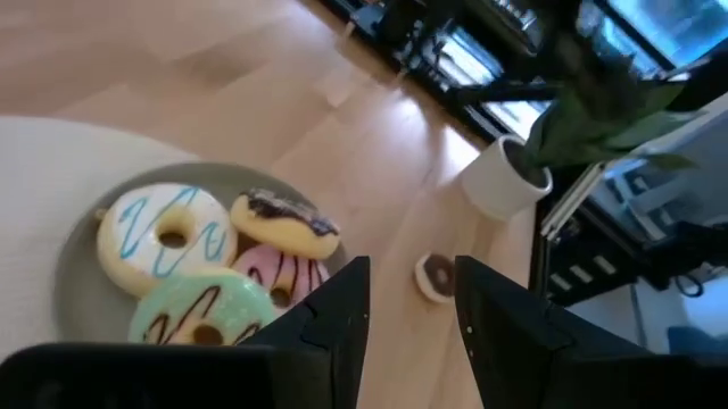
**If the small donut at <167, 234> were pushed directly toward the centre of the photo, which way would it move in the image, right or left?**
Right.

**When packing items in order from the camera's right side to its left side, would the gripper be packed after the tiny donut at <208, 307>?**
No.

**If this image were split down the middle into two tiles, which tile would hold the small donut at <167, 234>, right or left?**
Left.

